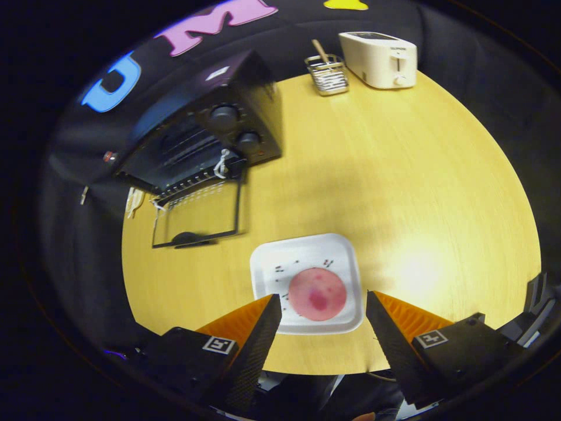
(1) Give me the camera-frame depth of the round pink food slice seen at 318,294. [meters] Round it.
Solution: 0.23 meters.
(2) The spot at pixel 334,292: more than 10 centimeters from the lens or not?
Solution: Yes.
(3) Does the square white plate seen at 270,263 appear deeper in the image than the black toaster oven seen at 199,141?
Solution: No.
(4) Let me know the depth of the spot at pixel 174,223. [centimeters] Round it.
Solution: 40 centimeters.
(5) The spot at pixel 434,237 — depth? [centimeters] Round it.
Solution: 20 centimeters.
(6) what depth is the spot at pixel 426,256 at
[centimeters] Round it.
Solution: 20 centimeters.
